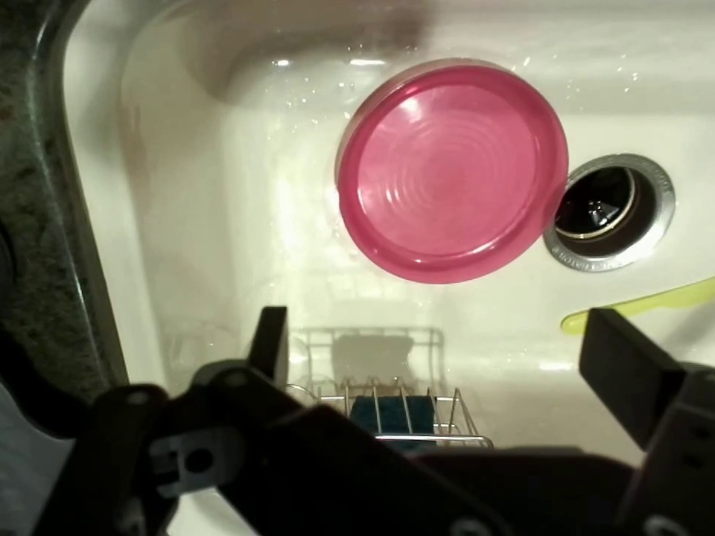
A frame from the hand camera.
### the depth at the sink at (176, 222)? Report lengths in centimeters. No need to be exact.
around 34 centimeters

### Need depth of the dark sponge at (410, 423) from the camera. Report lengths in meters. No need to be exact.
around 0.43 meters

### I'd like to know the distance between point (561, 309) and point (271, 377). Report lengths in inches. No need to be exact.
around 18 inches

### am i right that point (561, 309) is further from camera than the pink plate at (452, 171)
yes

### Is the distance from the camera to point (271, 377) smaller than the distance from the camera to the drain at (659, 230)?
yes

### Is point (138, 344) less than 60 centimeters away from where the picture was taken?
yes

